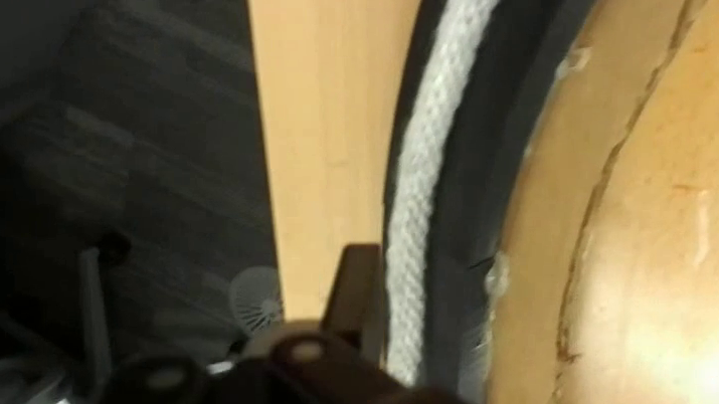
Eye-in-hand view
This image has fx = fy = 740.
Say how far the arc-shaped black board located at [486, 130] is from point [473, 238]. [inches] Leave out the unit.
2.1
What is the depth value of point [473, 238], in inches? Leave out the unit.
12.6
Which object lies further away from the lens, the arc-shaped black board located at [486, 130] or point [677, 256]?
point [677, 256]
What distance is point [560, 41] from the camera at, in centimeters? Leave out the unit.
26.3
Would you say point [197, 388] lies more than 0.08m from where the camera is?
Yes
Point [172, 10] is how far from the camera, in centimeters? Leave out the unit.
150.7
